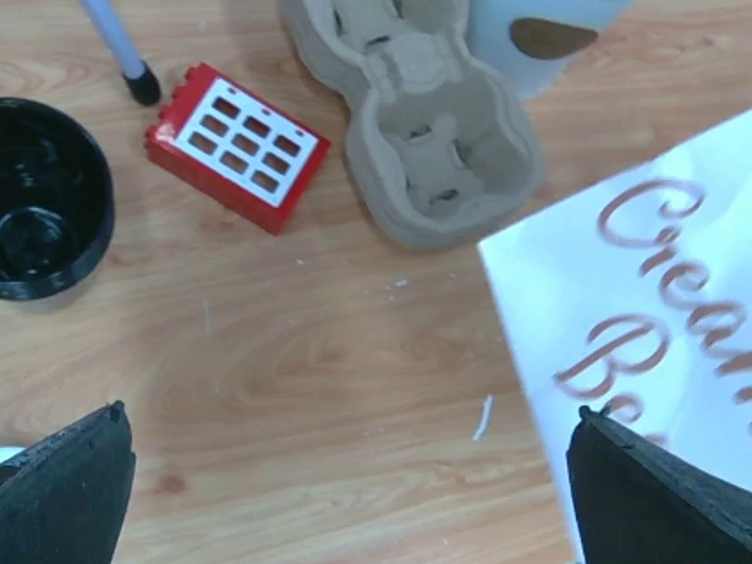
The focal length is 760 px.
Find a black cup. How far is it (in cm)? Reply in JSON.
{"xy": [9, 196], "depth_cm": 41.3}
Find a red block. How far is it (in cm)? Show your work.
Pixel: (226, 141)
Edges: (167, 105), (304, 191)
Span in the image = √((304 - 167)² + (191 - 105)²) = 162 px
Actual span ≈ 9.8 cm
Depth = focal length · actual span / span in the image = 760 · 9.8 / 162 = 46.0 cm
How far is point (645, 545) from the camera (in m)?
0.11
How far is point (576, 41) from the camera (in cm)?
48.8
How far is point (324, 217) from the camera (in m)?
0.51
